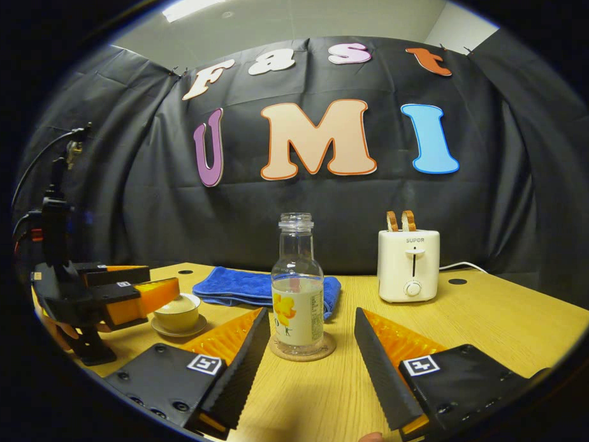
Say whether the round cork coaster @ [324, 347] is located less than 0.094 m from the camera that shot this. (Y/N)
N
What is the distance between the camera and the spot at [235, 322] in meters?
~0.111 m
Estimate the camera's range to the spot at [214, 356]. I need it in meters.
~0.067 m
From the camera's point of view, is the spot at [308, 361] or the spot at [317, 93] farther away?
the spot at [317, 93]
